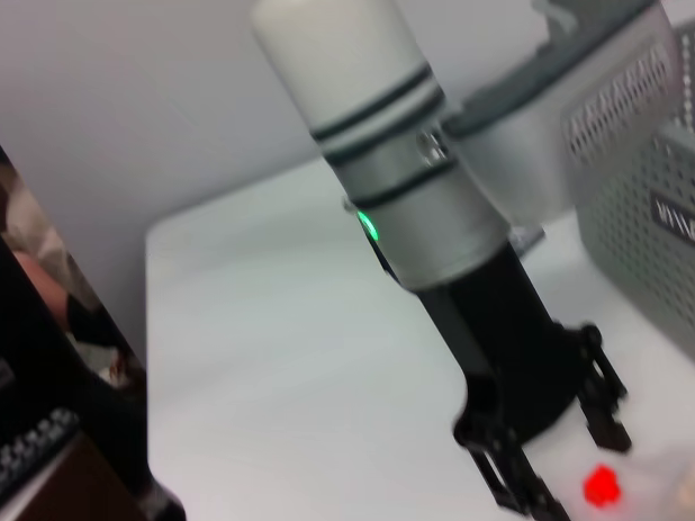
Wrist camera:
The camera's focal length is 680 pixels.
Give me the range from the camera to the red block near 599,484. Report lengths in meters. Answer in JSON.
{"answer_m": 0.350}
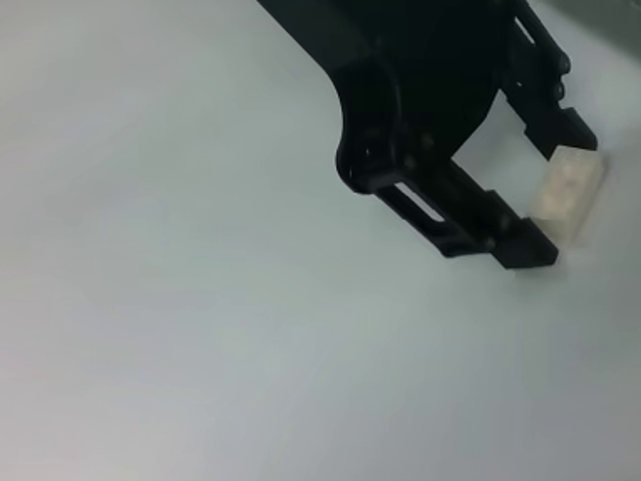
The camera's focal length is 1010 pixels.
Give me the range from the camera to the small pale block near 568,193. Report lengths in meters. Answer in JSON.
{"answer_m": 0.335}
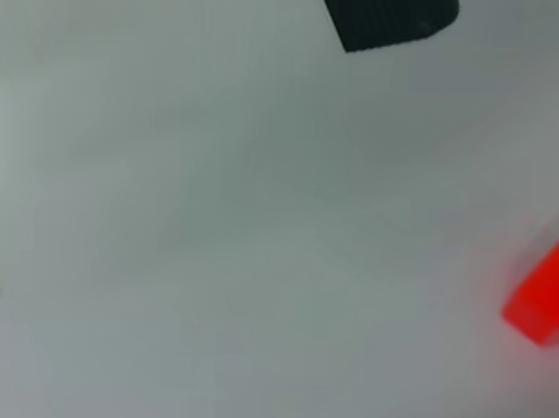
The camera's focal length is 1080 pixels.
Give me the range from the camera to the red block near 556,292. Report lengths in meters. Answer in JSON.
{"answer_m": 0.203}
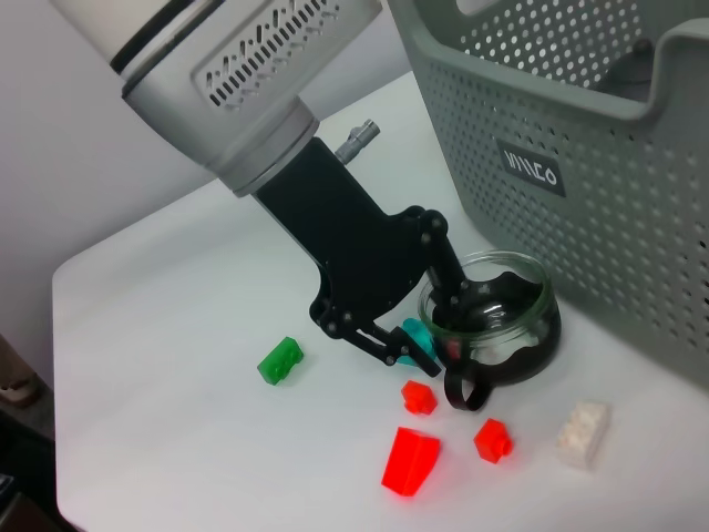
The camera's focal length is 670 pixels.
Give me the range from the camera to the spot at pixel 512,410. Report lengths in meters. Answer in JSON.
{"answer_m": 0.369}
